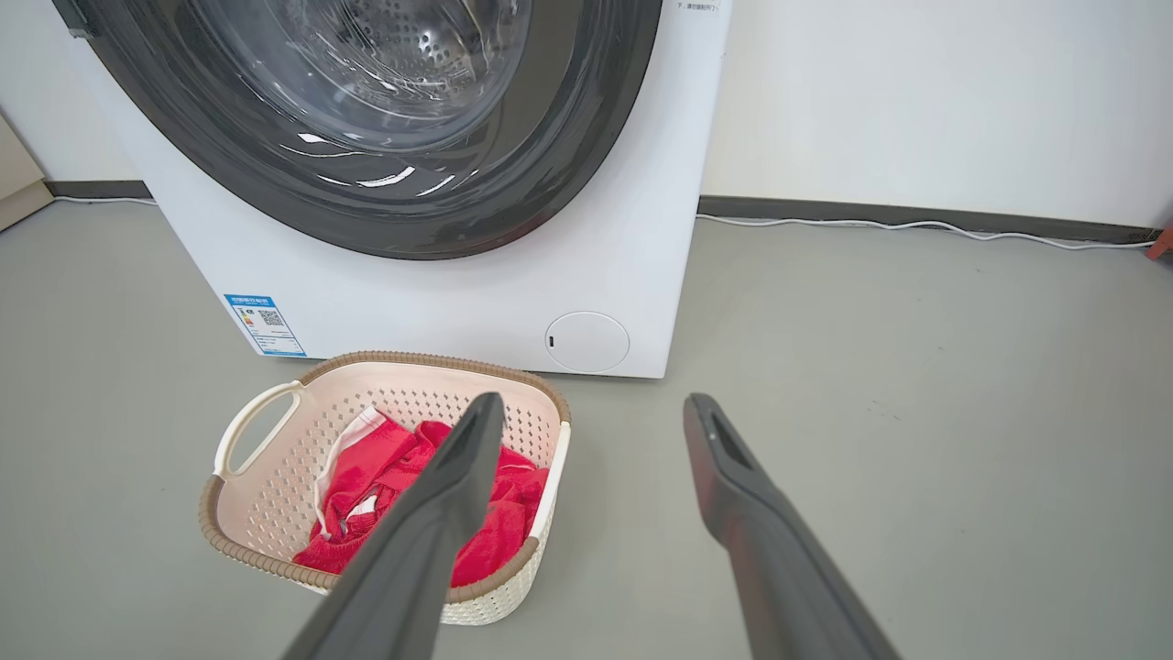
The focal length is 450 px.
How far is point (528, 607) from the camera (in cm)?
41.5
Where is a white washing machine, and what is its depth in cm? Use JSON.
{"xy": [417, 161], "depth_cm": 40.2}
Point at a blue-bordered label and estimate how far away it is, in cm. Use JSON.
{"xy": [254, 308], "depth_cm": 56.3}
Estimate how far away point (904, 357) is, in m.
0.614
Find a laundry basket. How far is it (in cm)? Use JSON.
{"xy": [258, 516], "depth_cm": 38.7}
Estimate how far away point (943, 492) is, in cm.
46.3
